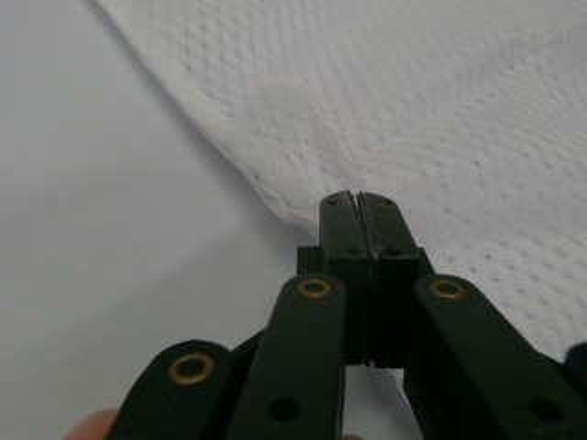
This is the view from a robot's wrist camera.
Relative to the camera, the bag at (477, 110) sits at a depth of 16.9cm.
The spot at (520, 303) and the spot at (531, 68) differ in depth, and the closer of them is the spot at (520, 303).
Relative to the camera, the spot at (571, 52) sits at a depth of 19.2cm.
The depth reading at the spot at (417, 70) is 17.4cm.
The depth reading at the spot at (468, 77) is 17.6cm.
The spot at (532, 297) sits 12.3cm from the camera.
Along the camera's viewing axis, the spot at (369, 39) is 18.2cm out.
